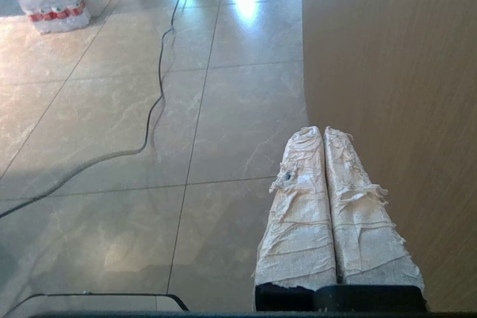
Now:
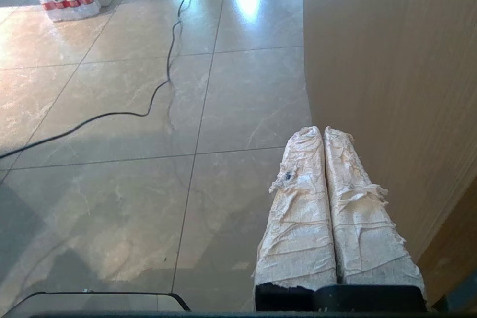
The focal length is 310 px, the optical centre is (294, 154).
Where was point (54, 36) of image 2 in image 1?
[40, 50]
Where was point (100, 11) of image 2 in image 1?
[90, 22]
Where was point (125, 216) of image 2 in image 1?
[108, 257]
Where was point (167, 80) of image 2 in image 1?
[158, 99]
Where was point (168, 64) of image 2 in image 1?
[159, 81]
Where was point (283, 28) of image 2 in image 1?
[281, 41]
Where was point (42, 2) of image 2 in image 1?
[28, 14]
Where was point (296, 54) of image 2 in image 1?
[295, 70]
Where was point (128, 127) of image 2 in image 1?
[115, 152]
